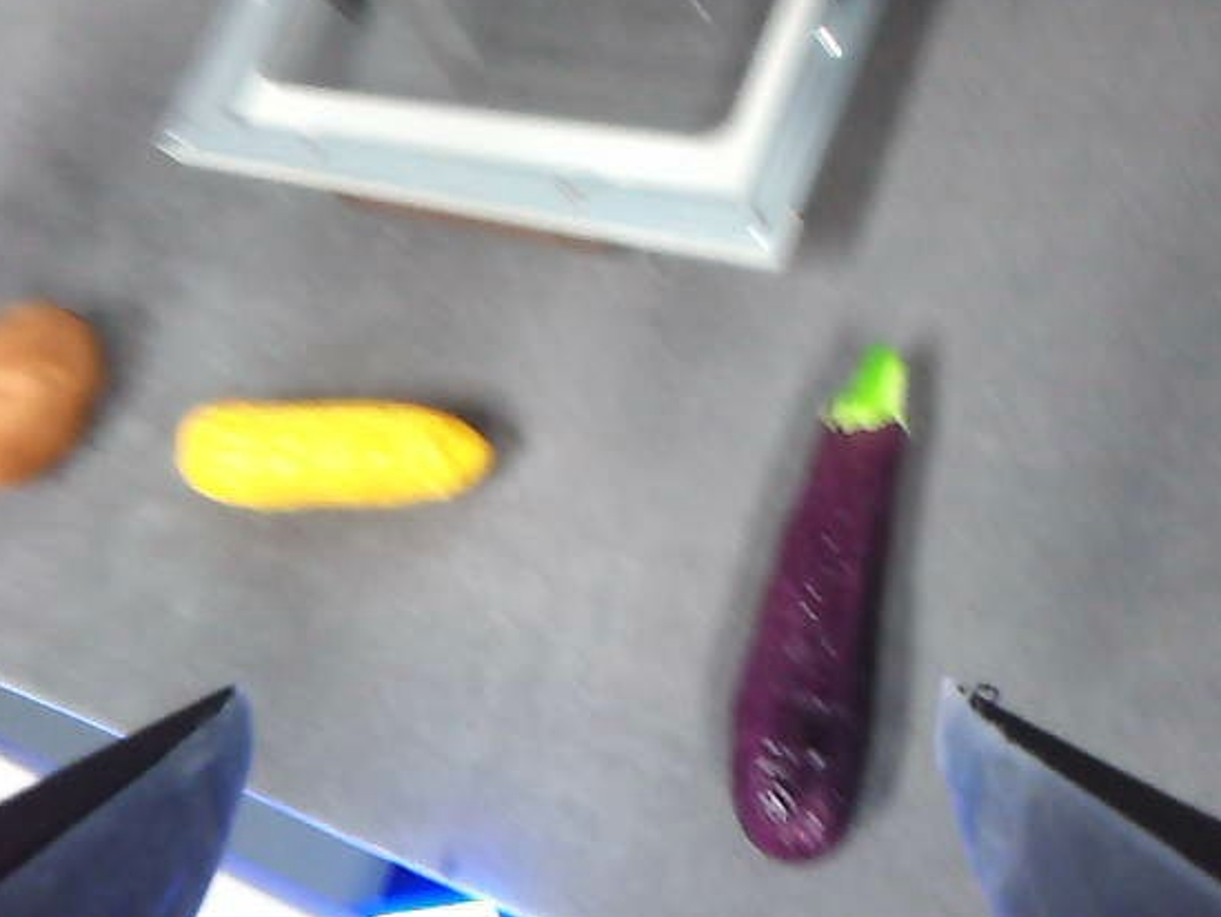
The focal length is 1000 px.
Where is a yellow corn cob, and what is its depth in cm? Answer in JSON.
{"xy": [247, 454], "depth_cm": 39.5}
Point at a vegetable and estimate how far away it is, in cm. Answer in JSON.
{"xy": [804, 693], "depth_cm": 31.6}
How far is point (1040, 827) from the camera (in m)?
0.11
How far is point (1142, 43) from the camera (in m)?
0.36
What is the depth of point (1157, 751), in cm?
31.0
